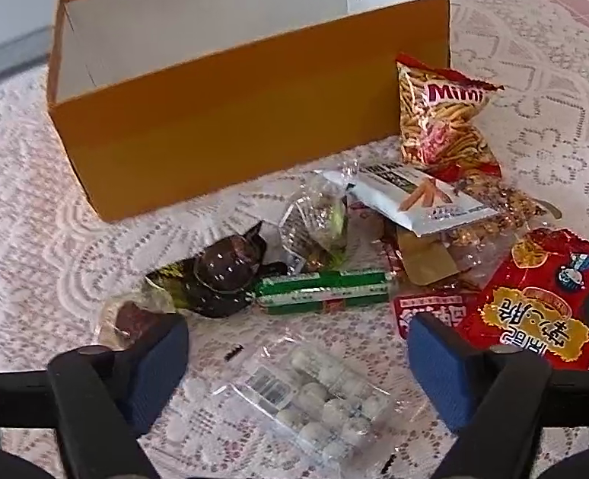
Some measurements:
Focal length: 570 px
> How far from the Mimi bag seen at (444,119) is the white carrot-stick bag seen at (417,203) in cm? Leave out the unit.
8.8
> In this picture, how far from the camera is the red bag seen at (546,302) in cm? Leave out the unit.
30.6
> How much further from the lens than the green roll seen at (326,291) is the open orange box seen at (249,116) in cm? Leave out the unit.
5.4
> Camera distance of the Mimi bag seen at (444,119) in cm? Leave out the unit.
38.4
